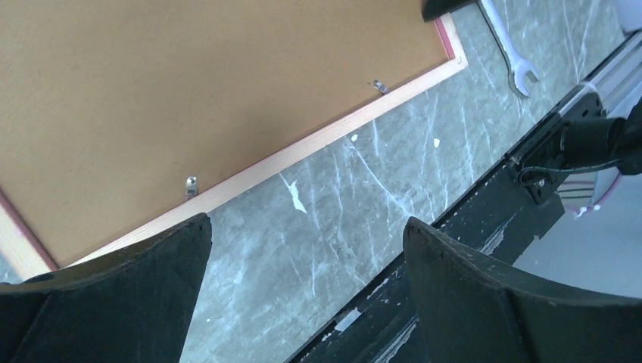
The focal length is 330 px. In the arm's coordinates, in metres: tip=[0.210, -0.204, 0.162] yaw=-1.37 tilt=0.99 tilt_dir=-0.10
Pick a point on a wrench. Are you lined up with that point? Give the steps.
Wrench: at (520, 67)
Spot straight below the gripper: (243, 208)
Offset right in the picture ≈ 0.346 m
Offset up in the picture ≈ 0.179 m
Picture right, in the arm's axes = (cos(yaw), sin(yaw)) = (cos(-1.37), sin(-1.37)) = (0.199, -0.980)
Picture up, in the arm's axes = (-sin(yaw), cos(yaw)) = (0.980, 0.199)
Move = offset right × picture right + offset up × picture up = 0.346 × (0.199, -0.980) + 0.179 × (0.980, 0.199) = (0.244, -0.303) m
Target = tip + move = (0.210, -0.204) + (0.244, -0.303) = (0.454, -0.507) m
Length of the move = √(0.244² + (-0.303)²) = 0.389 m
Lined up (within 0.02 m)? 0.389 ≥ 0.02, so no
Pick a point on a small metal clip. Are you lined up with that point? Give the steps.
Small metal clip: at (190, 184)
Spot straight below the gripper: (243, 208)
Offset right in the picture ≈ -0.045 m
Offset up in the picture ≈ 0.020 m
Picture right, in the arm's axes = (cos(yaw), sin(yaw)) = (cos(-1.37), sin(-1.37)) = (0.199, -0.980)
Picture up, in the arm's axes = (-sin(yaw), cos(yaw)) = (0.980, 0.199)
Move = offset right × picture right + offset up × picture up = -0.045 × (0.199, -0.980) + 0.020 × (0.980, 0.199) = (0.011, 0.048) m
Target = tip + move = (0.210, -0.204) + (0.011, 0.048) = (0.221, -0.156) m
Length of the move = √(0.011² + 0.048²) = 0.049 m
Lined up (within 0.02 m)? 0.049 ≥ 0.02, so no
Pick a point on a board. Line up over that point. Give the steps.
Board: at (154, 113)
Spot straight below the gripper: (243, 208)
Offset right in the picture ≈ -0.072 m
Offset up in the picture ≈ 0.077 m
Picture right, in the arm's axes = (cos(yaw), sin(yaw)) = (cos(-1.37), sin(-1.37)) = (0.199, -0.980)
Picture up, in the arm's axes = (-sin(yaw), cos(yaw)) = (0.980, 0.199)
Move = offset right × picture right + offset up × picture up = -0.072 × (0.199, -0.980) + 0.077 × (0.980, 0.199) = (0.061, 0.086) m
Target = tip + move = (0.210, -0.204) + (0.061, 0.086) = (0.271, -0.118) m
Length of the move = √(0.061² + 0.086²) = 0.105 m
Already lined up (within 0.02 m)? 0.105 ≥ 0.02, so no
